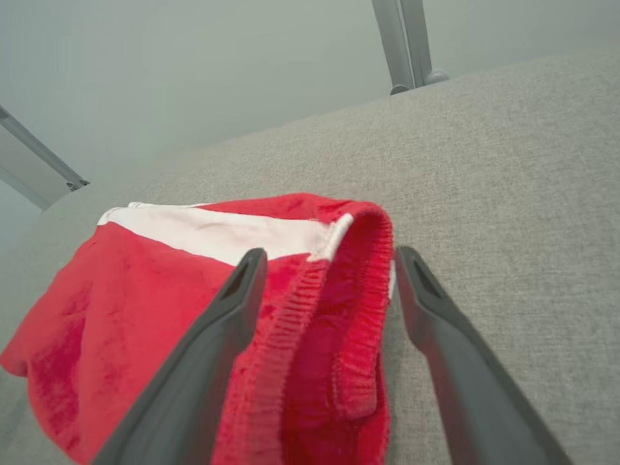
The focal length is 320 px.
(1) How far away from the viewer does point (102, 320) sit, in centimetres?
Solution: Point (102, 320) sits about 21.3 cm away.
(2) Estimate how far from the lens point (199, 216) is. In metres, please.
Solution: Point (199, 216) sits about 0.250 m away.
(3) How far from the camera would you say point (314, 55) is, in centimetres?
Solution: Approximately 57.9 cm.
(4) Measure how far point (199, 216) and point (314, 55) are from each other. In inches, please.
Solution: About 18.3 in apart.
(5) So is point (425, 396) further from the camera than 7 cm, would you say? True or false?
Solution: true
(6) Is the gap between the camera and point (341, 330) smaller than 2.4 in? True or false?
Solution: false
